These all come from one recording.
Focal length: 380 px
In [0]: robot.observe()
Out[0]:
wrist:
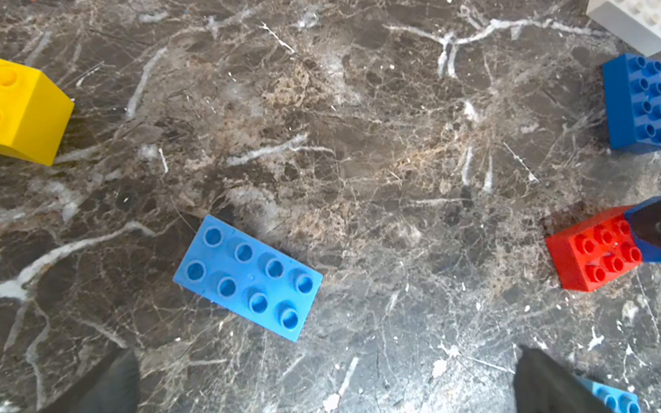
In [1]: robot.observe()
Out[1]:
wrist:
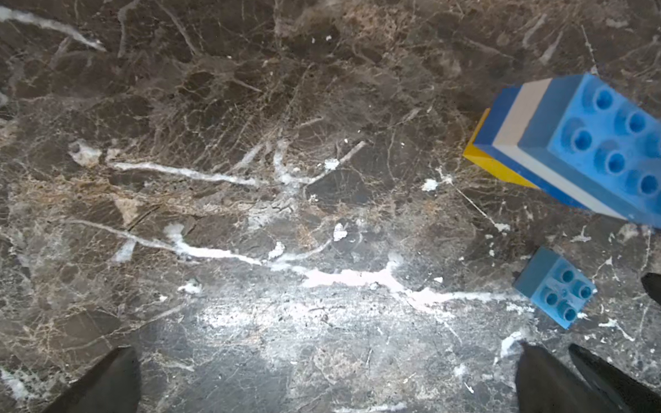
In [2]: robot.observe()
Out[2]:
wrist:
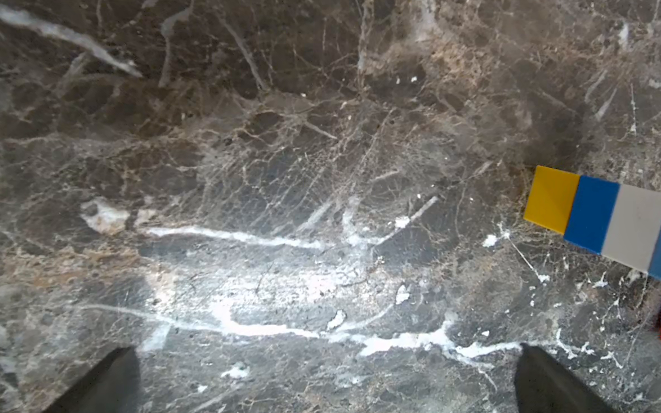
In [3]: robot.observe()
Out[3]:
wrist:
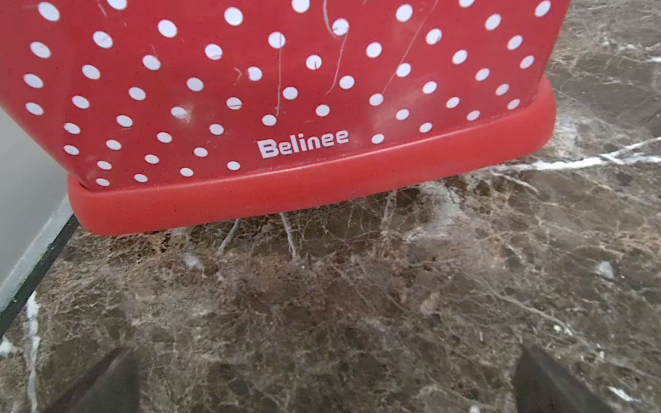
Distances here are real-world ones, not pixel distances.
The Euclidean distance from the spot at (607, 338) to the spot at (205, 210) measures 0.193 meters.
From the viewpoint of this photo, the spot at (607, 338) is 0.169 meters away.
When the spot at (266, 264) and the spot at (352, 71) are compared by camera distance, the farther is the spot at (266, 264).
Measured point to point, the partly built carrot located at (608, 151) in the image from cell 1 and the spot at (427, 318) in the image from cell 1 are 0.149 meters apart.
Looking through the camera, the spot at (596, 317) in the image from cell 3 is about 0.173 meters away.
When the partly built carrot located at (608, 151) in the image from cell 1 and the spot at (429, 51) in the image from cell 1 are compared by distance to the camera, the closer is the partly built carrot located at (608, 151) in the image from cell 1.
